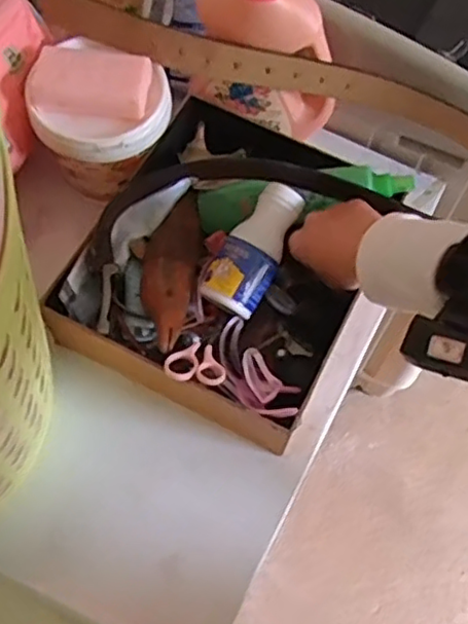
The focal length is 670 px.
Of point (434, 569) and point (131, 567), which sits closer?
point (131, 567)

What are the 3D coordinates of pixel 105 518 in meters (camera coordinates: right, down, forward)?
(-0.114, 0.183, 0.592)

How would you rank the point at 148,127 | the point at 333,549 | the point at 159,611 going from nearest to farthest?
the point at 159,611 → the point at 148,127 → the point at 333,549

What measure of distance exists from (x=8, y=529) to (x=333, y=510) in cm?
84.2

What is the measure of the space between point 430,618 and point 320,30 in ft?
3.51

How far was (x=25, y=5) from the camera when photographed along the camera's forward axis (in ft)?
2.06

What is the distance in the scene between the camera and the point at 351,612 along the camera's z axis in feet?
4.08

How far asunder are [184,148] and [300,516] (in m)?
0.84

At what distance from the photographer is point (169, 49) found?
0.62m

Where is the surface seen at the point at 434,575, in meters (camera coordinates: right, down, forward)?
(0.389, 0.511, 1.274)

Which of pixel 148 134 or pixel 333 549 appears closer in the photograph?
pixel 148 134

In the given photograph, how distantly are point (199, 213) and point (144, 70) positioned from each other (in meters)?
0.14

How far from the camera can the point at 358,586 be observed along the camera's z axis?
1.26 m

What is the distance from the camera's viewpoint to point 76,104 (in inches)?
23.77

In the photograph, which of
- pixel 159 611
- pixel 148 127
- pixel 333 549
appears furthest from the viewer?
pixel 333 549

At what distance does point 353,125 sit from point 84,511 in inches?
19.65

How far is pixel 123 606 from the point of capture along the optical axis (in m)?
0.56

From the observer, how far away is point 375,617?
4.058 feet

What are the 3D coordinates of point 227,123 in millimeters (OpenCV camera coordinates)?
(-6, -190, 676)

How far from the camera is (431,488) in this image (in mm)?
1346

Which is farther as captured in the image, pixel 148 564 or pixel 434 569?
pixel 434 569

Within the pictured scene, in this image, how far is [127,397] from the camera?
628 mm

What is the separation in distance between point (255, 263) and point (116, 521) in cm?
26.0
